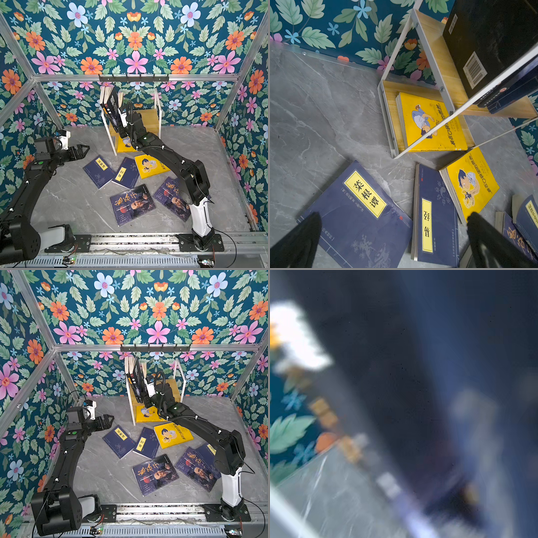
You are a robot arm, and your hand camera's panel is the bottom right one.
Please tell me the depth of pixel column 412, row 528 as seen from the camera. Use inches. 3.6 in or so.
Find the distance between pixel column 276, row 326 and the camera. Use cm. Its depth is about 7.4 cm.
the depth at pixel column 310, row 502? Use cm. 55.4 cm, roughly.
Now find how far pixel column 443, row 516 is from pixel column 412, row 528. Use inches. About 0.4 in apart.
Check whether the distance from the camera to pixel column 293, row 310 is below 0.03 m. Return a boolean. False
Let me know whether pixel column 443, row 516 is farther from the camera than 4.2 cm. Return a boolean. True
